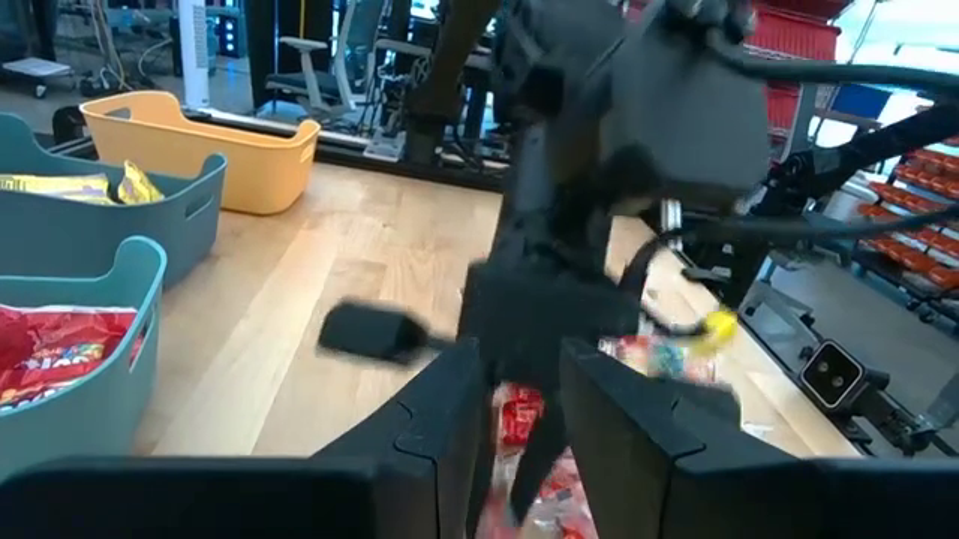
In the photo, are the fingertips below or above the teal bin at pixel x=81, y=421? above
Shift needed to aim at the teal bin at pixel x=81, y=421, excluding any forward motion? left 6.5 in / down 2.4 in
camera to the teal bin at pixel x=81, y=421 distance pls 7.3 in
